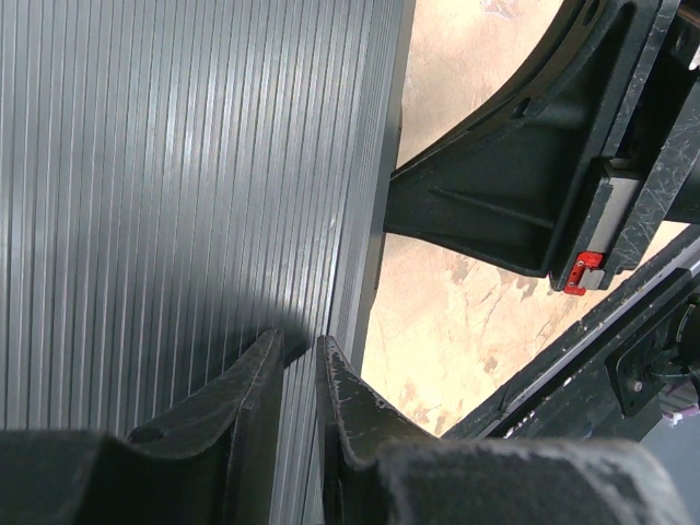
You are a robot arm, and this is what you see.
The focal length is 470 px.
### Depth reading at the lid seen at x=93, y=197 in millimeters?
About 118 mm

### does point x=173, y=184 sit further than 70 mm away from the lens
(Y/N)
Y

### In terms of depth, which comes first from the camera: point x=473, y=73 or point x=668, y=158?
Point x=668, y=158

